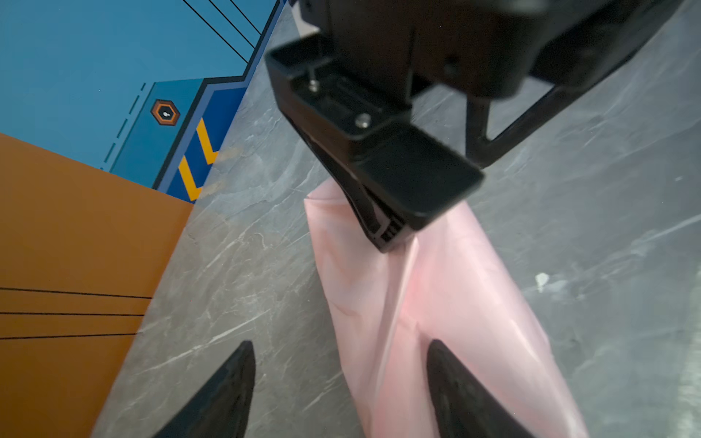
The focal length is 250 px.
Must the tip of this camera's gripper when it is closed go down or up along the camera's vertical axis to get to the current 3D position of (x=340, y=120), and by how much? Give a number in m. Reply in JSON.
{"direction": "up", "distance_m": 0.072}

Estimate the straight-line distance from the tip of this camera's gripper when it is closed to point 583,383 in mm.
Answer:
181

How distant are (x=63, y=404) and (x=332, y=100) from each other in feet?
2.373

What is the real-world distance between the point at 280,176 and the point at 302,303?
0.634 feet

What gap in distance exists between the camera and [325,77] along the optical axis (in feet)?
0.224

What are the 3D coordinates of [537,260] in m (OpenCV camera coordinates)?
(0.154, 0.033, 0.193)

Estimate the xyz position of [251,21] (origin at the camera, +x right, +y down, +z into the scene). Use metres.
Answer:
(-0.202, -0.406, 0.552)

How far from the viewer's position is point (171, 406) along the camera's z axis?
37.2 cm

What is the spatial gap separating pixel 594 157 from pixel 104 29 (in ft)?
2.149

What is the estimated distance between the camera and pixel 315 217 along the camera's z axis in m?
0.163

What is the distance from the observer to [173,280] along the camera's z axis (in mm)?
479

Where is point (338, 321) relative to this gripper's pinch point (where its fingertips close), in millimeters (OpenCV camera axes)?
(-1, 3, 38)

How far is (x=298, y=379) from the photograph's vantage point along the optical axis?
272 millimetres

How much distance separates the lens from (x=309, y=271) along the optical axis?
309 mm

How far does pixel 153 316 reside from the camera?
478mm

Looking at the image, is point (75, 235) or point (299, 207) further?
point (75, 235)

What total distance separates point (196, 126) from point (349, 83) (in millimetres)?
559

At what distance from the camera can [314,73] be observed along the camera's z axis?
0.227 ft

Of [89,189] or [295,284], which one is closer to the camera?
[295,284]

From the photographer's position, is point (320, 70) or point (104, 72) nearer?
point (320, 70)

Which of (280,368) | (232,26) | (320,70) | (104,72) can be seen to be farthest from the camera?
(232,26)

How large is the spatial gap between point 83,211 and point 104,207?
1.07 inches

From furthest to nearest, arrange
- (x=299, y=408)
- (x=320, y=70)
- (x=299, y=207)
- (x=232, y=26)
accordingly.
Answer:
1. (x=232, y=26)
2. (x=299, y=207)
3. (x=299, y=408)
4. (x=320, y=70)

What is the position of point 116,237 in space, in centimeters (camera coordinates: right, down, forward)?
(-41.6, 4.0, 45.5)

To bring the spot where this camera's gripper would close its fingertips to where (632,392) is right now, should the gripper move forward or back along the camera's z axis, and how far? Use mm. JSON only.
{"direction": "forward", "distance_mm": 56}

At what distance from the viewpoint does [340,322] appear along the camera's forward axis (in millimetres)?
130

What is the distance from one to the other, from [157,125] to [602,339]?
2.121 ft
